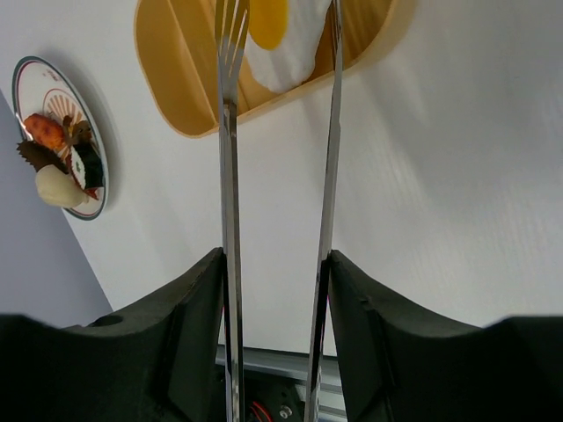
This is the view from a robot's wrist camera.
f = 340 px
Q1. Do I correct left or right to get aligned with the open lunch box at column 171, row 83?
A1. Left for the open lunch box at column 171, row 83.

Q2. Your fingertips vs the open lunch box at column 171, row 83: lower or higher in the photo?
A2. In the photo, the fingertips appear lower than the open lunch box at column 171, row 83.

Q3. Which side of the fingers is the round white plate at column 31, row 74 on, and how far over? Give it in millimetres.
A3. From here, 300 millimetres to the left.

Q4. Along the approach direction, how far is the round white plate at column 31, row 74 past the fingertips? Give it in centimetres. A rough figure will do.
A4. I'd say 30 centimetres.

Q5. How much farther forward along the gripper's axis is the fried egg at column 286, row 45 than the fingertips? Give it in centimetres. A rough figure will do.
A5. Something like 14 centimetres.

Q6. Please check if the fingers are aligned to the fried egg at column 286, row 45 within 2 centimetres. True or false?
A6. False.

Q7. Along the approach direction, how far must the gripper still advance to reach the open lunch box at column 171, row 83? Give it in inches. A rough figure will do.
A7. 6 inches along the approach axis.

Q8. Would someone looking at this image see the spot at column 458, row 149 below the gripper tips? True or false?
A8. False.

